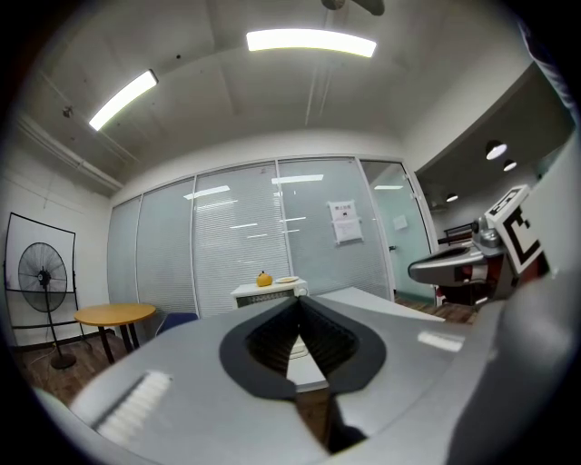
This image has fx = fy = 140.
How far away from the viewer does the surface at (301, 266) sit? 1.34 m
Would you say the surface at (267, 197) is behind the surface at (300, 124), depth-wise, from the camera's view? No
How far from the camera would you say the surface at (239, 128) is? 1.71 m
Please give distance of the surface at (207, 196) from the surface at (239, 128). 1.19 m
What's the range from the camera to the surface at (351, 238)? 1.41 m
I'd like the distance from the camera to the surface at (207, 196). 1.47 m
Estimate depth: the surface at (336, 241). 1.40 m
